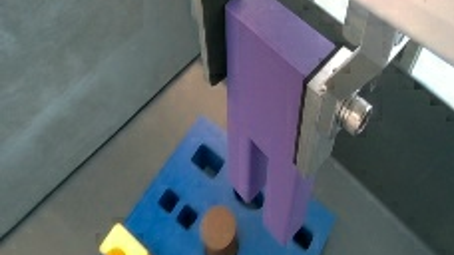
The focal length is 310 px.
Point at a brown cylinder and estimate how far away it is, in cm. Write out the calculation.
Position in the image: (218, 228)
Opposite edges: (201, 238), (235, 235)
Apparent size = sqrt((235 - 201)^2 + (238 - 235)^2) = 34 px
Physical size ≈ 3.8 cm
Depth = focal length * physical size / apparent size = 310 * 3.8 / 34 = 34.6 cm
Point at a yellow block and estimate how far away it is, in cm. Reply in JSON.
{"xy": [120, 248], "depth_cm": 34.8}
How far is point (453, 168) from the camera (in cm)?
37.9
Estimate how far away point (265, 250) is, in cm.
39.5
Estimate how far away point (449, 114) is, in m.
0.36
